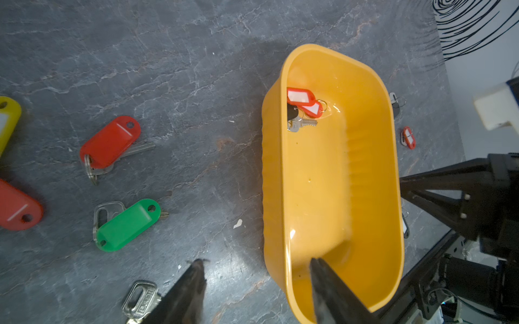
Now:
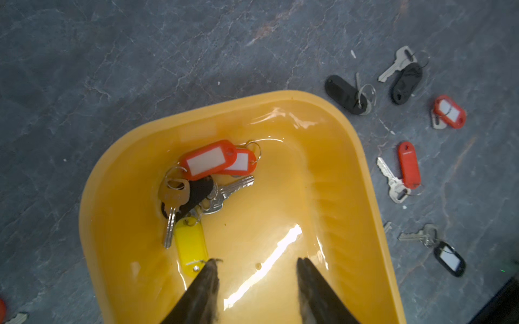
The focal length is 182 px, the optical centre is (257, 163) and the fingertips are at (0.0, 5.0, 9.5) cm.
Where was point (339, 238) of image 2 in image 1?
[359, 175]
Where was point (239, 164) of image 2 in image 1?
[313, 109]
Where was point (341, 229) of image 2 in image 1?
[362, 167]
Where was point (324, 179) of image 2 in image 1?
[355, 137]
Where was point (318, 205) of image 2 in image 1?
[347, 155]
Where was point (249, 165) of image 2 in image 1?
[318, 112]
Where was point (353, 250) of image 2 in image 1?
[370, 178]
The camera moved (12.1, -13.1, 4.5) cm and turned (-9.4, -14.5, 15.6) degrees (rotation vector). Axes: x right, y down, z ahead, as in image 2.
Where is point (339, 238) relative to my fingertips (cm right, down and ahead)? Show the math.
In image 1: (359, 175)
Lens distortion: small
With the camera's turn undone = (359, 175) rotated by (9.4, 14.5, -15.6) degrees = (428, 103)
Disparity in y = 103 - 238 = -135 px
Pixels from centre = 103 - 163 = -60 px
Depth = (focal length * move down - pixels from centre * move ahead) / disparity = (182 * (-13.1) - (-60) * 4.5) / (-135) = (-2384.2 - (-270)) / (-135) = -2114.2 / (-135) = 15.7 cm
Right of the camera ~ 7.1 cm
Down from the camera ~ 6.1 cm
From the fingertips = (right, down, depth) - fingertips = (7.1, 6.1, 15.7) - (0.0, 5.0, 9.5) = (7.1, 1.1, 6.2) cm
Would closing now pinch that exact spot? no
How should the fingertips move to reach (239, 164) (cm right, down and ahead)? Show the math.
In image 1: (313, 109)
Lens distortion: small
With the camera's turn undone = (313, 109) rotated by (9.4, 14.5, -15.6) degrees = (350, 43)
Disparity in y = 43 - 164 = -121 px
Pixels from centre = 43 - 163 = -120 px
Depth = (focal length * move down - pixels from centre * move ahead) / disparity = (182 * (-13.1) - (-120) * 4.5) / (-121) = (-2384.2 - (-540)) / (-121) = -1844.2 / (-121) = 15.2 cm
Right of the camera = (x - centre x) * depth / focal length = (239 - 257) * 15.2 / 182 = -1.5 cm
Down from the camera = (y - centre y) * depth / focal length = (164 - 163) * 15.2 / 182 = 0.1 cm
From the fingertips = (right, down, depth) - fingertips = (-1.5, 0.1, 15.2) - (0.0, 5.0, 9.5) = (-1.5, -4.9, 5.7) cm
Would closing now pinch that exact spot? no
